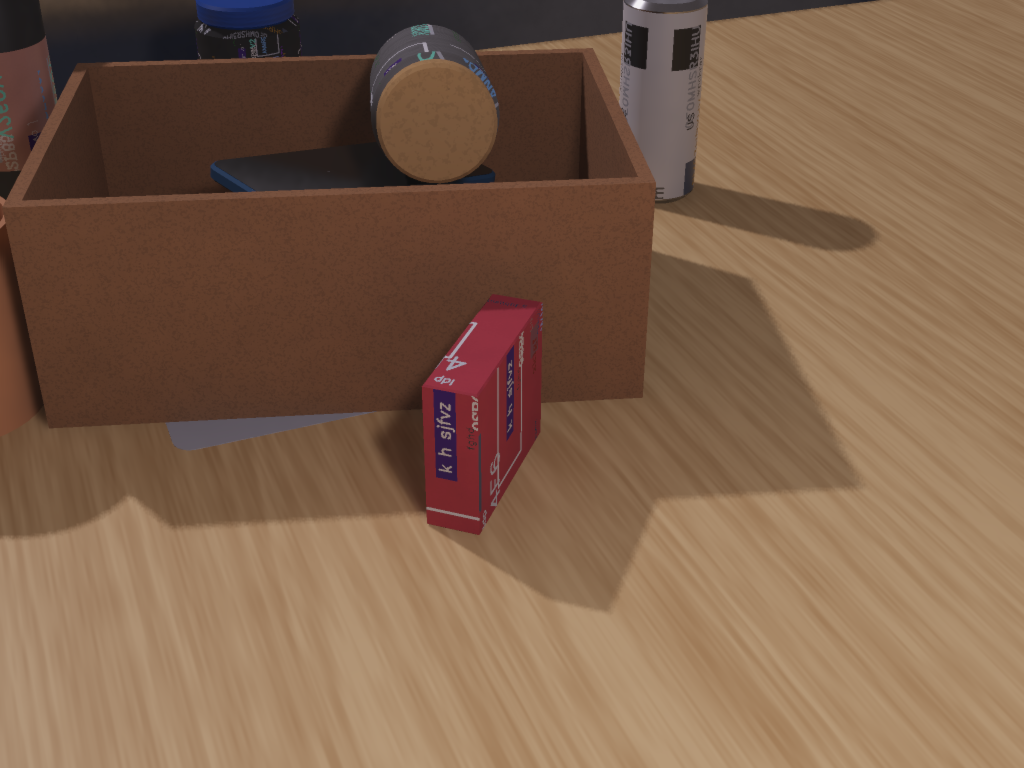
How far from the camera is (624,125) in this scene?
0.706 metres

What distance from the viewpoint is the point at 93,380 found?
2.198 feet

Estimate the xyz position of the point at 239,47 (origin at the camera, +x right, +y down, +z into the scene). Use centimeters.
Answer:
(-18.9, -23.3, 94.7)

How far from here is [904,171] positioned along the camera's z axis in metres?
0.961

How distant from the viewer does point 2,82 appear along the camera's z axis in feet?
2.716

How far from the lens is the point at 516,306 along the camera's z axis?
2.088 feet

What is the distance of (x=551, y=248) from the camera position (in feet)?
2.155

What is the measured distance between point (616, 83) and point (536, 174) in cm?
30.2

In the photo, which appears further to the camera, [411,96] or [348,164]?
[348,164]

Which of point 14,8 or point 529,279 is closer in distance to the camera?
point 529,279

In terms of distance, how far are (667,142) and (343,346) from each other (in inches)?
12.35

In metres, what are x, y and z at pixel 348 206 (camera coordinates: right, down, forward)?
(-0.076, -0.082, 0.635)

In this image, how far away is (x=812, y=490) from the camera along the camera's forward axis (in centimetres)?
64.0

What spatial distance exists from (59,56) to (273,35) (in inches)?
13.59

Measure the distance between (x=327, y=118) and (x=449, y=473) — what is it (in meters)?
0.303

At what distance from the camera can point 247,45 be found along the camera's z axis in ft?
3.104

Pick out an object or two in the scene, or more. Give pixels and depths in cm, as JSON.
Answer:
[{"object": "box", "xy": [482, 413], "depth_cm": 58.1}]

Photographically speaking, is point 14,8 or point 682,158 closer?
point 14,8
